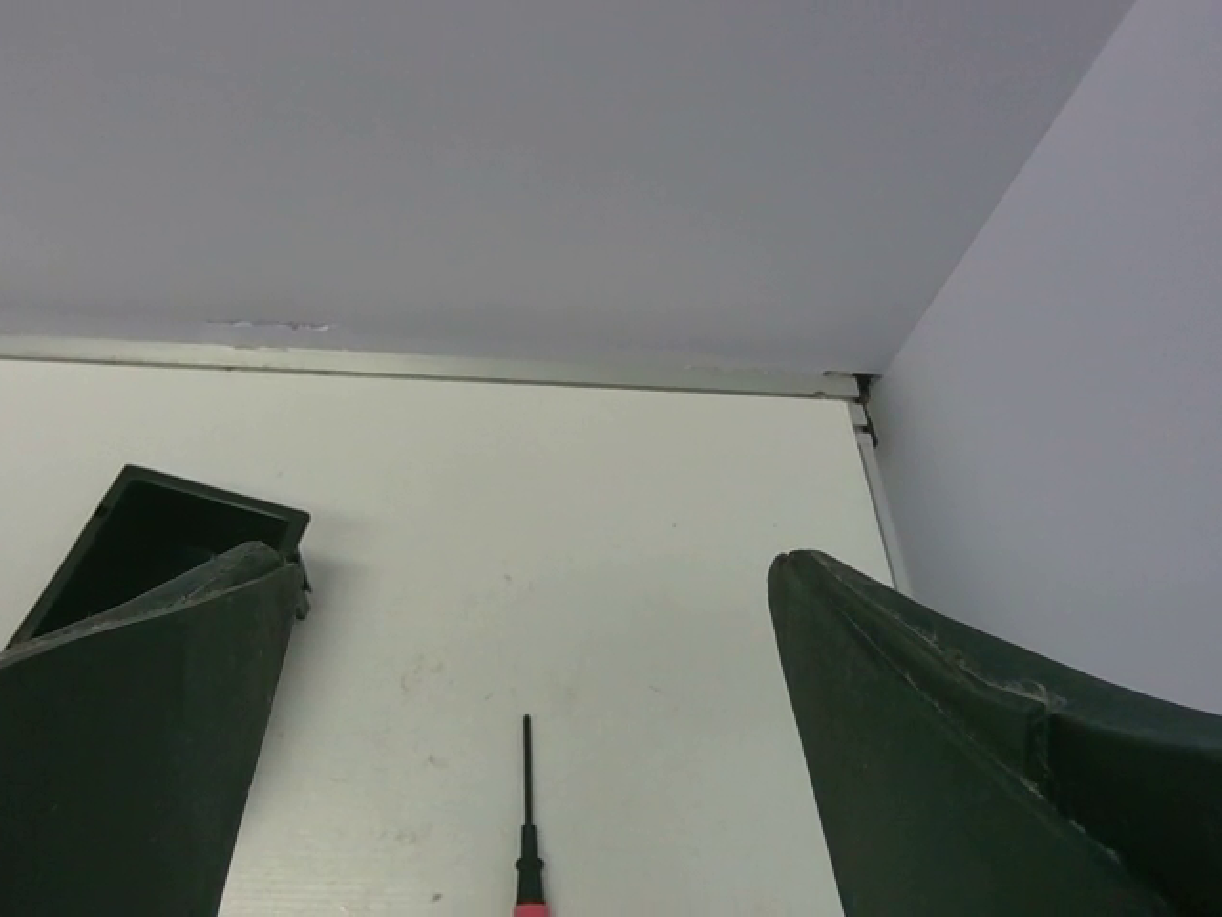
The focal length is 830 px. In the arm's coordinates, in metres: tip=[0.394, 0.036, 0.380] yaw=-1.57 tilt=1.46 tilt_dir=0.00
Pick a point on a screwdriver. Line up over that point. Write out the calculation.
Screwdriver: at (526, 854)
Where the gripper would land: (482, 865)
Offset right in the picture ≈ 0.024 m
Offset up in the picture ≈ 0.005 m
Picture right, in the arm's axes = (cos(yaw), sin(yaw)) = (cos(-1.57), sin(-1.57)) = (0.001, -1.000)
Picture up, in the arm's axes = (-sin(yaw), cos(yaw)) = (1.000, 0.001)
Move = offset right × picture right + offset up × picture up = 0.024 × (0.001, -1.000) + 0.005 × (1.000, 0.001) = (0.005, -0.024) m
New position = tip + move = (0.394, 0.036) + (0.005, -0.024) = (0.399, 0.012) m
Length of the move = √(0.005² + (-0.024)²) = 0.025 m
Lined up to begin with (within 0.02 m)? 0.025 ≥ 0.02, so no
